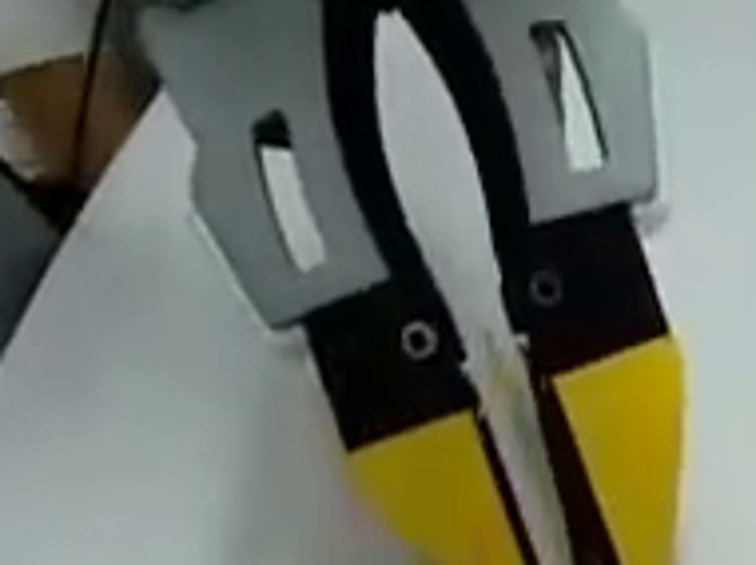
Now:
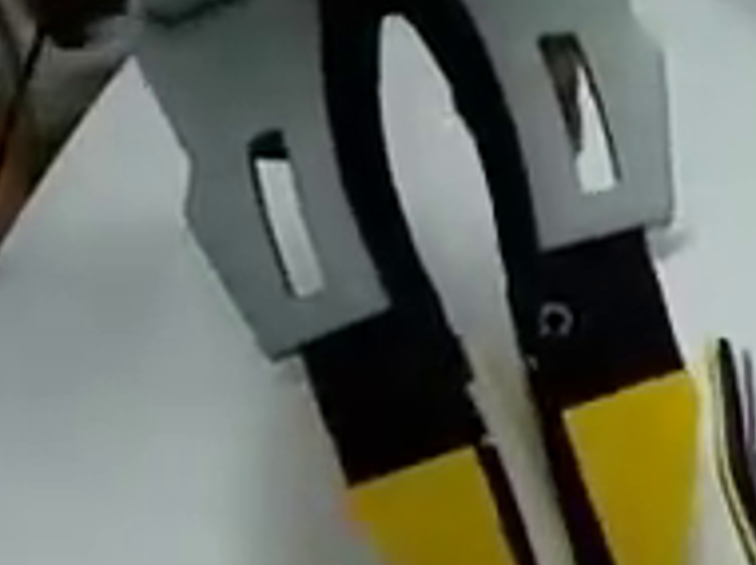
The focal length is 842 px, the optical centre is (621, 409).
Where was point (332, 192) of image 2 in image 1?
moved
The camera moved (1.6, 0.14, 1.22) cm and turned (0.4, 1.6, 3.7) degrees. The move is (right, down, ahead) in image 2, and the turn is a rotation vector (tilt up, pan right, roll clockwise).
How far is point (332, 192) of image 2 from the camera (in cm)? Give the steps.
In image 1: it moved, so can't triangulate
Depth ~ 11.8 cm
